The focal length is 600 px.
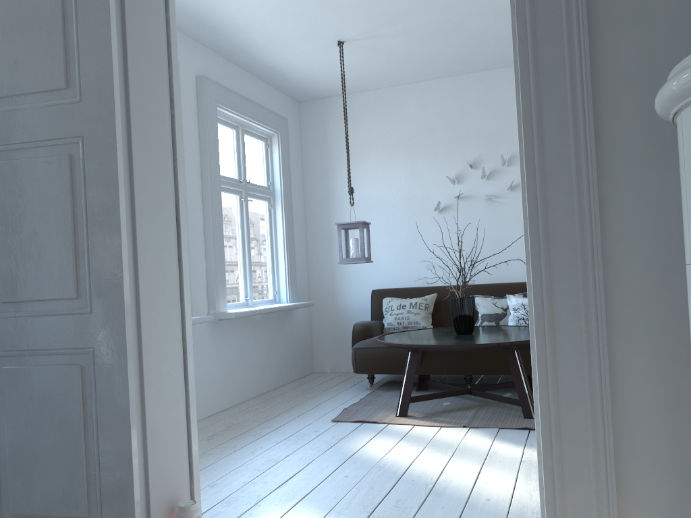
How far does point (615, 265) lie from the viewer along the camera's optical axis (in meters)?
1.55

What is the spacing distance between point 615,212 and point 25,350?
193 centimetres

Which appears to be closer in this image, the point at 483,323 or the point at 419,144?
the point at 483,323

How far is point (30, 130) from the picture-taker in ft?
6.78

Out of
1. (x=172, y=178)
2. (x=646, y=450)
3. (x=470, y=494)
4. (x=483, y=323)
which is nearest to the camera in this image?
(x=646, y=450)

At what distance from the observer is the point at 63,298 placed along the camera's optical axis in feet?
6.69

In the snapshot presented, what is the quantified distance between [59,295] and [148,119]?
0.70 m

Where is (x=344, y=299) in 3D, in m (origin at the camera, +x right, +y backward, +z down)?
(-0.01, -6.07, 0.30)

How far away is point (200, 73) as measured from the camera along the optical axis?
4.55 m

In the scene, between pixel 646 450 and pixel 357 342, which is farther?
pixel 357 342

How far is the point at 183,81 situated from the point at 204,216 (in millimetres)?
987

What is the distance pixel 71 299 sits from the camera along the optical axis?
6.69 feet

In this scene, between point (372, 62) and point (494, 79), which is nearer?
point (372, 62)

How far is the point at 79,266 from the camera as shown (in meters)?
2.04

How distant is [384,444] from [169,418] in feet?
5.17

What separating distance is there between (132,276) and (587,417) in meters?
1.50

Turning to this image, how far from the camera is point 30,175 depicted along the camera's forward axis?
2064 millimetres

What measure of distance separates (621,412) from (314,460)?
6.45 ft

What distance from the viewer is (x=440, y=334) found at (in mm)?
4465

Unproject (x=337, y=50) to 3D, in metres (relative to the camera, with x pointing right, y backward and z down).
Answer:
(-0.06, -4.88, -1.79)

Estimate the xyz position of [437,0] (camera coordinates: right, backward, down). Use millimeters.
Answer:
(628, -4077, -1838)

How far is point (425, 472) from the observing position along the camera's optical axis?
9.46ft

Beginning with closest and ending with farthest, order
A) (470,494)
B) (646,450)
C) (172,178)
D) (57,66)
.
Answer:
1. (646,450)
2. (57,66)
3. (172,178)
4. (470,494)
